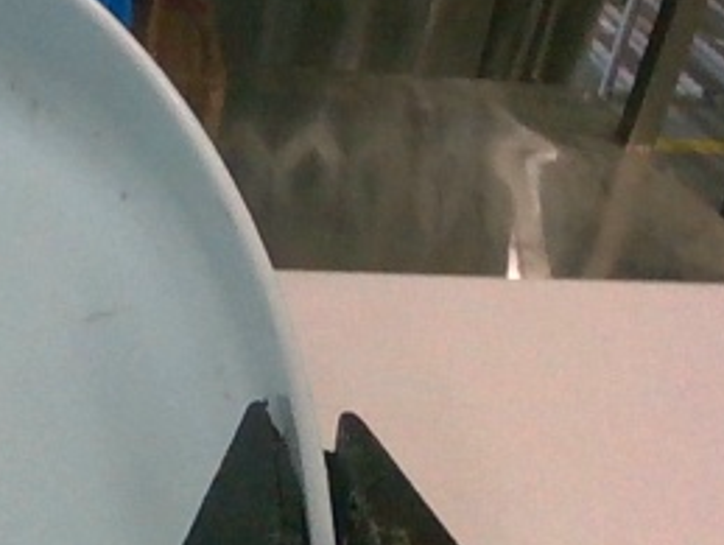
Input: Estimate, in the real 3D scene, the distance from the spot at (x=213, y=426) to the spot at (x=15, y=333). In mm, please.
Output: Roughly 28 mm
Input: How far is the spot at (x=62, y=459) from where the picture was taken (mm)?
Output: Roughly 116 mm
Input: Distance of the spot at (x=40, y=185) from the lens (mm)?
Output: Roughly 124 mm
